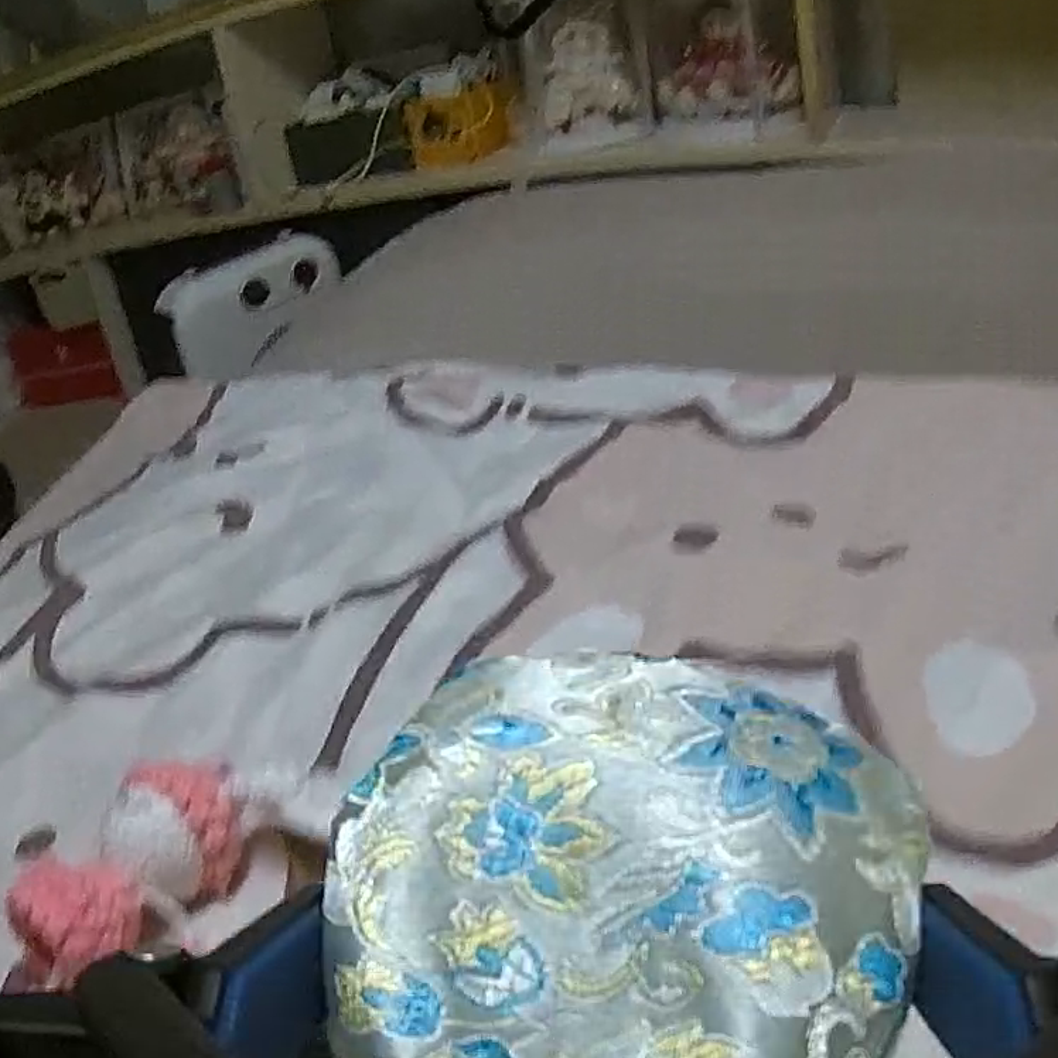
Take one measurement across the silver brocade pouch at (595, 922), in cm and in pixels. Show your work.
Physical size ≈ 7.2 cm
Edge pixels: (324, 941), (920, 900)
Apparent size = sqrt((920 - 324)^2 + (941 - 900)^2) = 597 px
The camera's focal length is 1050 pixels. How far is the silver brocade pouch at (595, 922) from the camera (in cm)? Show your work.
Distance = focal length * physical size / apparent size = 1050 * 7.2 / 597 = 12.7 cm
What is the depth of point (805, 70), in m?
0.977
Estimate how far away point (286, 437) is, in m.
0.655
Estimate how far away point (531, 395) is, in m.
0.655
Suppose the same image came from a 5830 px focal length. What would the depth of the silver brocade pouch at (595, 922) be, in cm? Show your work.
Distance = focal length * physical size / apparent size = 5830 * 7.2 / 597 = 70.3 cm
